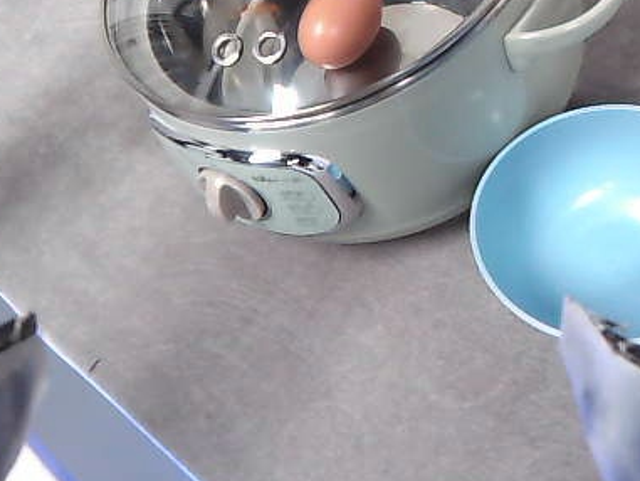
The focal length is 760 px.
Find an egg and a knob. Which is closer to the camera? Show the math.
Egg: pixel (343, 12), depth ≈ 41.7 cm
Knob: pixel (232, 199), depth ≈ 37.8 cm
Comparison: 37.8 < 41.7
Closer: knob
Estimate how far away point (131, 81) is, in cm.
38.4
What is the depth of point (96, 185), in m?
0.54
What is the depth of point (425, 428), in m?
0.38
